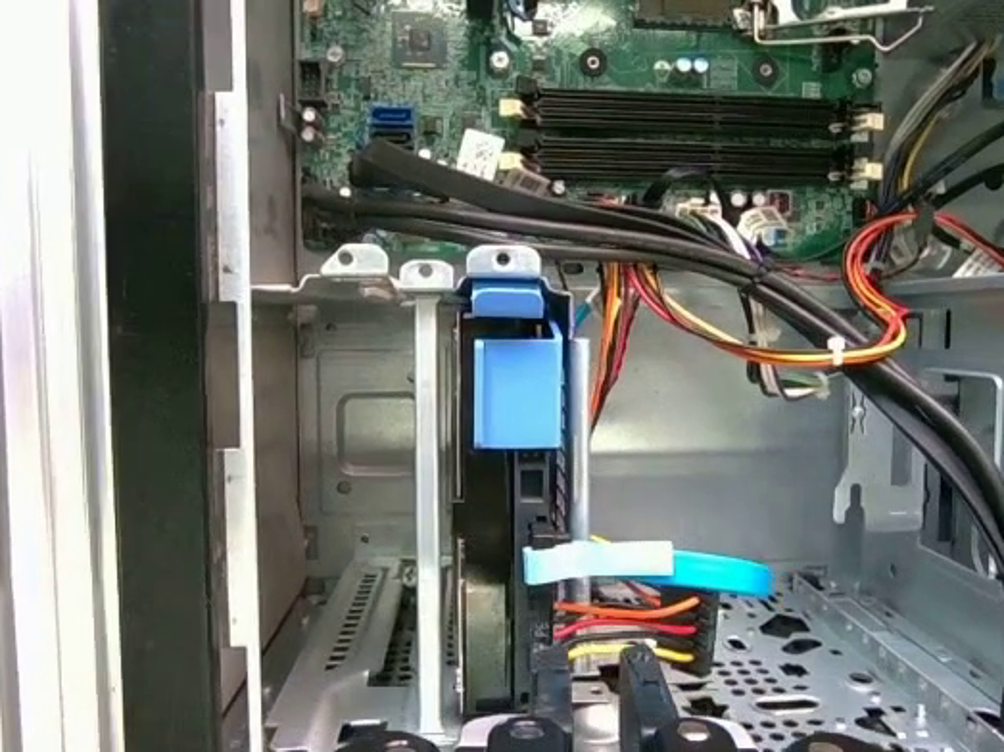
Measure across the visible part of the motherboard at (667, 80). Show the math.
True span ≈ 24.3 cm
Edges: (298, 80), (874, 80)
Span in pixels = 874 - 298 = 576 px
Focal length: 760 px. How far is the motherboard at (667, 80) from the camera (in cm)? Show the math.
Depth = focal length × true span / span in pixels = 760 × 24.3 / 576 = 32.1 cm
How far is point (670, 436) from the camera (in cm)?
35.0
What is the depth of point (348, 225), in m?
0.28
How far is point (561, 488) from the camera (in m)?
0.20
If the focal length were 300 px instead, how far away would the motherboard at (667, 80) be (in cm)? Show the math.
Depth = focal length × true span / span in pixels = 300 × 24.3 / 576 = 12.7 cm
